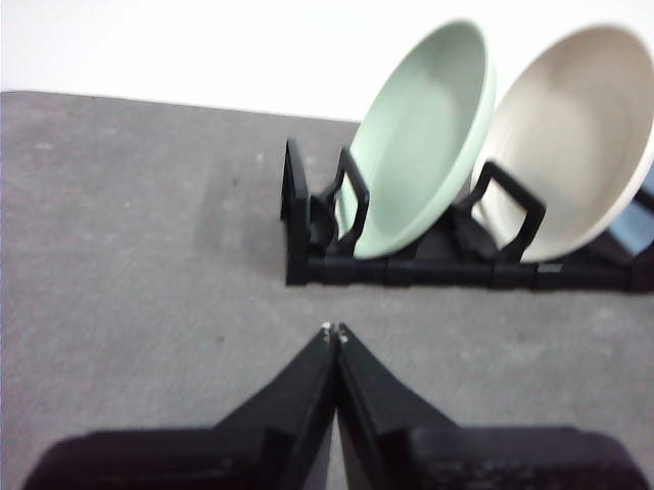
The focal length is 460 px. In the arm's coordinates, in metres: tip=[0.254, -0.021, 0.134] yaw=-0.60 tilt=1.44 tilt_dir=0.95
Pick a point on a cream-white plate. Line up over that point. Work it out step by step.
Cream-white plate: at (578, 143)
Spot straight below the gripper: below the picture
Offset right in the picture ≈ 0.214 m
Offset up in the picture ≈ 0.294 m
Picture right, in the arm's axes = (cos(yaw), sin(yaw)) = (cos(-0.60), sin(-0.60)) = (0.825, -0.565)
Picture up, in the arm's axes = (-sin(yaw), cos(yaw)) = (0.565, 0.825)
Move = offset right × picture right + offset up × picture up = 0.214 × (0.825, -0.565) + 0.294 × (0.565, 0.825) = (0.343, 0.122) m
New position = tip + move = (0.254, -0.021) + (0.343, 0.122) = (0.597, 0.101) m
Length of the move = √(0.343² + 0.122²) = 0.364 m
Lined up before moving (within 0.02 m)? 0.364 ≥ 0.02, so no
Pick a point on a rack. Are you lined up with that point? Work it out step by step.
Rack: at (410, 270)
Spot straight below the gripper: below the picture
Offset right in the picture ≈ 0.077 m
Offset up in the picture ≈ 0.219 m
Picture right, in the arm's axes = (cos(yaw), sin(yaw)) = (cos(-0.60), sin(-0.60)) = (0.825, -0.565)
Picture up, in the arm's axes = (-sin(yaw), cos(yaw)) = (0.565, 0.825)
Move = offset right × picture right + offset up × picture up = 0.077 × (0.825, -0.565) + 0.219 × (0.565, 0.825) = (0.187, 0.137) m
New position = tip + move = (0.254, -0.021) + (0.187, 0.137) = (0.441, 0.116) m
Length of the move = √(0.187² + 0.137²) = 0.232 m
Lined up (within 0.02 m)? 0.232 ≥ 0.02, so no
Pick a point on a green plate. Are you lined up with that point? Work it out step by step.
Green plate: at (425, 139)
Spot straight below the gripper: below the picture
Offset right in the picture ≈ 0.078 m
Offset up in the picture ≈ 0.277 m
Picture right, in the arm's axes = (cos(yaw), sin(yaw)) = (cos(-0.60), sin(-0.60)) = (0.825, -0.565)
Picture up, in the arm's axes = (-sin(yaw), cos(yaw)) = (0.565, 0.825)
Move = offset right × picture right + offset up × picture up = 0.078 × (0.825, -0.565) + 0.277 × (0.565, 0.825) = (0.221, 0.184) m
New position = tip + move = (0.254, -0.021) + (0.221, 0.184) = (0.475, 0.163) m
Length of the move = √(0.221² + 0.184²) = 0.288 m
Lined up (within 0.02 m)? 0.288 ≥ 0.02, so no
